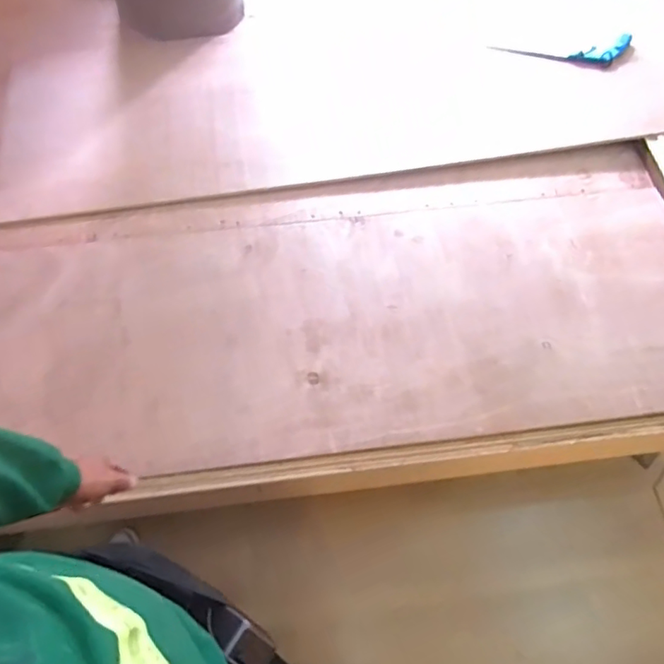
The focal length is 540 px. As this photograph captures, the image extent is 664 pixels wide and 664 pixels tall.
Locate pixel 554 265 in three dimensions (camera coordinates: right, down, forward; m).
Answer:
(0.502, -0.151, 1.215)

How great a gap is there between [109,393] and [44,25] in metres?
1.260

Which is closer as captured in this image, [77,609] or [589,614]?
[77,609]

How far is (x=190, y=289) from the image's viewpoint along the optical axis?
4.002 feet

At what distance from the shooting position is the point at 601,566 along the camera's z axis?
128.3 cm

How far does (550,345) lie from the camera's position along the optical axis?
110.8cm

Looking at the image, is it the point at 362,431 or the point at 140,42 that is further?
the point at 140,42

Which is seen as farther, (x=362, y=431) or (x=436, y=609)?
(x=436, y=609)

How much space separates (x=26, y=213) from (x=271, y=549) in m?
1.013

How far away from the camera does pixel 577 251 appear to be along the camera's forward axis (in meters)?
1.232

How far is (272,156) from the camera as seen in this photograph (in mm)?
1577

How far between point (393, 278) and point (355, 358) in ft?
0.735

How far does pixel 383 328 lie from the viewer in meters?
1.146

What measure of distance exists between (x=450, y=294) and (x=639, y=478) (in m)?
0.708

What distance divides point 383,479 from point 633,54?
1.278 metres

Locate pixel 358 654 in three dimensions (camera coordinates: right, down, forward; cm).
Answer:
(6.1, 74.4, 124.0)

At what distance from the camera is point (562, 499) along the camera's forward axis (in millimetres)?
1365

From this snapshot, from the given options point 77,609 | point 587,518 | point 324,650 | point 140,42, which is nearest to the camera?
point 77,609

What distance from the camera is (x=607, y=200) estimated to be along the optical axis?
130.2cm

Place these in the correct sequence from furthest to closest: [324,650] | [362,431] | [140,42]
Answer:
[140,42] → [324,650] → [362,431]

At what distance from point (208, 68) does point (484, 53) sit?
827 millimetres

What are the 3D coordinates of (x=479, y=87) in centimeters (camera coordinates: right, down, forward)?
(45.1, -74.7, 164.5)

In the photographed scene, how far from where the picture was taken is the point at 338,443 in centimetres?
103.3
